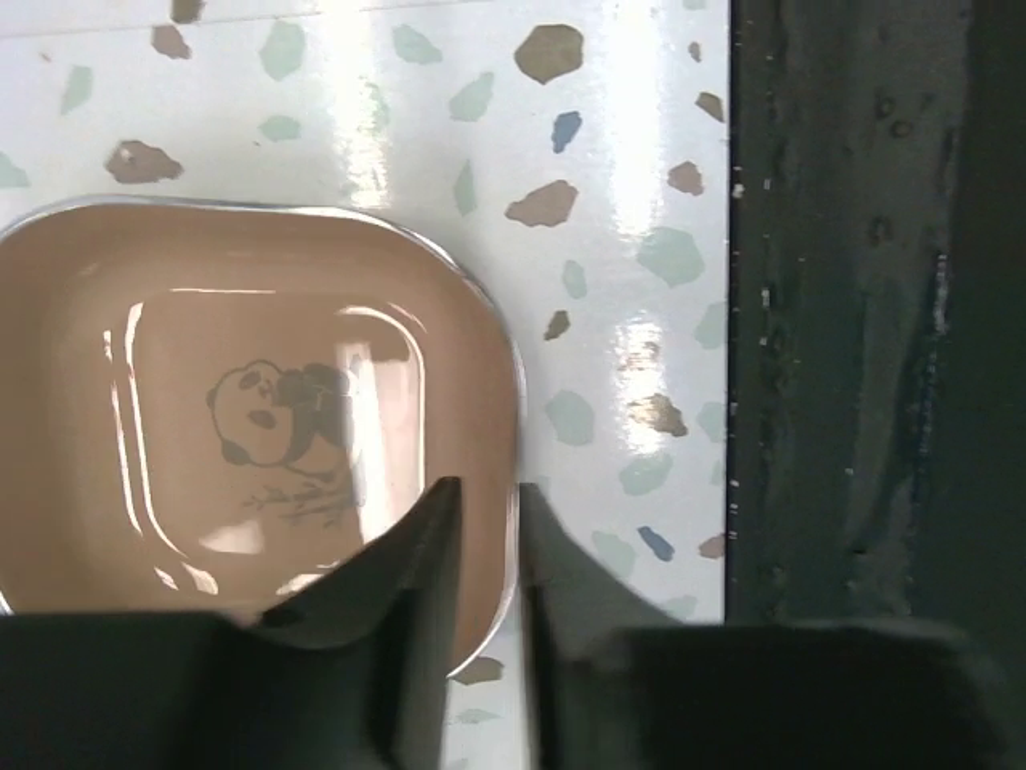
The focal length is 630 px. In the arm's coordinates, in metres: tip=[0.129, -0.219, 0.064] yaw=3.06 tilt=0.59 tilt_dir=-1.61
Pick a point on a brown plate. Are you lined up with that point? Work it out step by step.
Brown plate: pixel (241, 384)
Spot straight below the gripper: (498, 434)
Offset right in the picture: about -0.075 m
Offset up in the picture: about 0.015 m
Picture right, in the arm's axes = (cos(yaw), sin(yaw)) = (cos(3.06), sin(3.06)) = (-0.997, 0.082)
Picture up, in the arm's axes = (-sin(yaw), cos(yaw)) = (-0.082, -0.997)
Move = offset right * picture right + offset up * picture up = -0.075 * (-0.997, 0.082) + 0.015 * (-0.082, -0.997) = (0.074, -0.021) m
New position = tip + move = (0.129, -0.219) + (0.074, -0.021) = (0.203, -0.240) m
Length of the move = sqrt(0.074^2 + (-0.021)^2) = 0.077 m
Lined up (within 0.02 m)? 0.077 >= 0.02, so no
